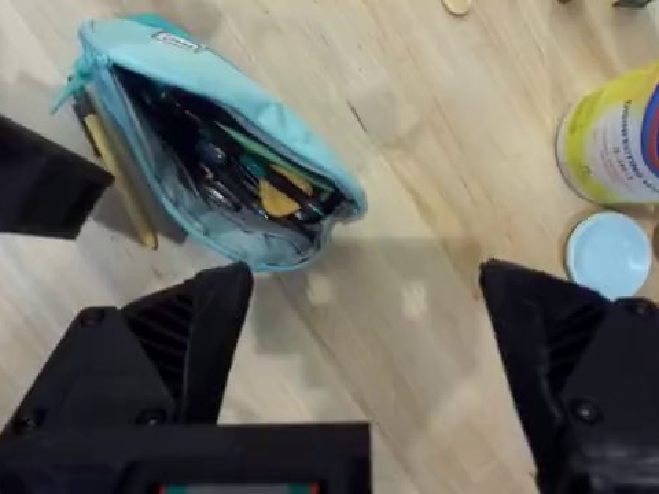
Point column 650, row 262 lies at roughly 43.0 cm from the camera.
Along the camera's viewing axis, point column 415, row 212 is 43.2 cm out.
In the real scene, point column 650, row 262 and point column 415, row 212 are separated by 21.6 cm, point to point.
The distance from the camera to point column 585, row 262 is 43.4 cm.
